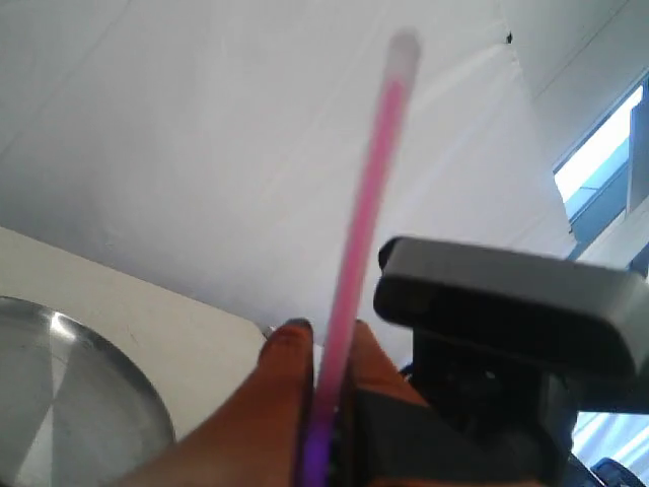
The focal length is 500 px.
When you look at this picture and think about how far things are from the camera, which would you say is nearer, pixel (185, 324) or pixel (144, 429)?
Pixel (144, 429)
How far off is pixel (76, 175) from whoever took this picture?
28.1 inches
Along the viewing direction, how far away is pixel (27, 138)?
25.8 inches
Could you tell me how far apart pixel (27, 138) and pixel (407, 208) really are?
27.9 inches
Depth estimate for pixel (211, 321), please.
33.0 inches
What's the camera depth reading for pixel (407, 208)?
42.4 inches
